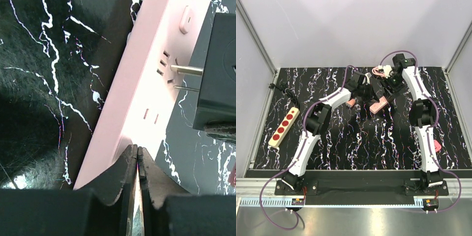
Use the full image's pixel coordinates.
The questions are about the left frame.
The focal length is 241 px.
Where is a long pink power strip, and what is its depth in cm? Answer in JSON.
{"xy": [143, 87], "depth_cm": 14.8}
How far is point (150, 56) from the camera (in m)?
0.146
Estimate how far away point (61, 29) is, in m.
0.131
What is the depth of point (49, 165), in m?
0.145
